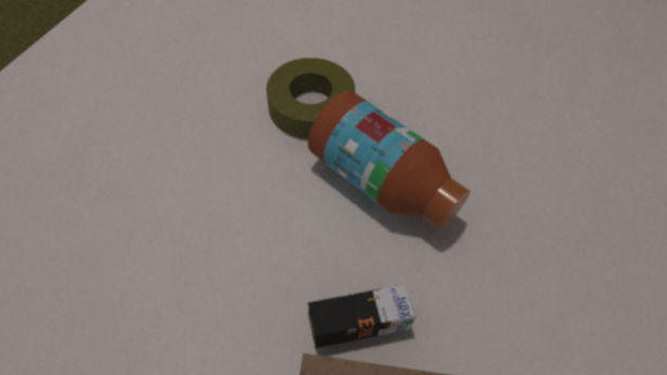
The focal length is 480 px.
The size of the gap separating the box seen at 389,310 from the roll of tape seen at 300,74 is 131mm.
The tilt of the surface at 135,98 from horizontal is 0°.
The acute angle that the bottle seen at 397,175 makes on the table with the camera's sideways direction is 43°.
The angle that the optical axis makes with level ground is 55°.
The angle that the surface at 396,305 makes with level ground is 0°.
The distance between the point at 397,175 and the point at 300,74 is 129mm.
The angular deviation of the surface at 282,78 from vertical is 90°.
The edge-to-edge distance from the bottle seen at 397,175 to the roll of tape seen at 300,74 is 6mm.
